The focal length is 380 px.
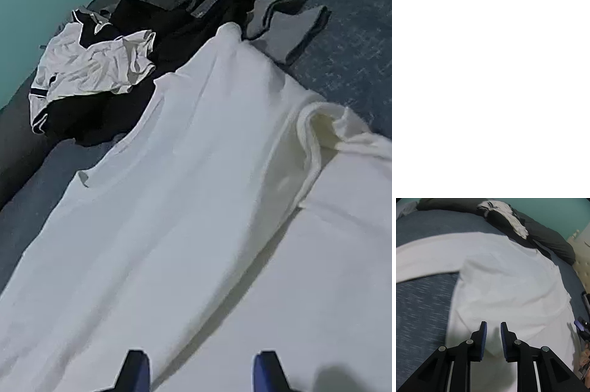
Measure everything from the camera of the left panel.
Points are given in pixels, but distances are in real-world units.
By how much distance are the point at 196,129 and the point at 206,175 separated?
0.069 metres

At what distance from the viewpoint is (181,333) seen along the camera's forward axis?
0.187m

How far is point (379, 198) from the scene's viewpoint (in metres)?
0.151

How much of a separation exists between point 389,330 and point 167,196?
200 millimetres

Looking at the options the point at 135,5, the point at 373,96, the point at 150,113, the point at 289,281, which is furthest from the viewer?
the point at 135,5

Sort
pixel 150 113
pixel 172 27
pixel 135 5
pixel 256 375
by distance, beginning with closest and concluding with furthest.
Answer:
pixel 256 375 → pixel 150 113 → pixel 172 27 → pixel 135 5

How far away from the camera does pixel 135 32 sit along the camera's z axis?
0.626m

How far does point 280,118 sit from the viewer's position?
0.713ft

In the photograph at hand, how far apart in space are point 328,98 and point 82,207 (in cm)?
31.4

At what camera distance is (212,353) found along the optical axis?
16.8 cm

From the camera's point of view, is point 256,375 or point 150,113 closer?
point 256,375

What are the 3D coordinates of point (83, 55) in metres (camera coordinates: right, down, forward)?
(-0.209, -0.273, 0.659)

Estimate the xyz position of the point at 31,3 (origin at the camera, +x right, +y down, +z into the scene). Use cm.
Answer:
(-48.4, -60.3, 95.6)

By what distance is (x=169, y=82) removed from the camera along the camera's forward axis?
409mm

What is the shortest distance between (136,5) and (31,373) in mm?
648

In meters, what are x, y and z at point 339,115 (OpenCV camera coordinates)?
(0.073, -0.043, 0.182)

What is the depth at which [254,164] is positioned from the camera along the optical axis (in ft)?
0.708

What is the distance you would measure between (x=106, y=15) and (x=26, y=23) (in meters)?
0.430

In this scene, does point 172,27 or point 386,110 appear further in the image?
point 172,27

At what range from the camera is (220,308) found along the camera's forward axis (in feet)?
0.593

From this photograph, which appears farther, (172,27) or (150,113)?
(172,27)

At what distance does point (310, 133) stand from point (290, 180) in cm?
2.7

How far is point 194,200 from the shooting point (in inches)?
10.00
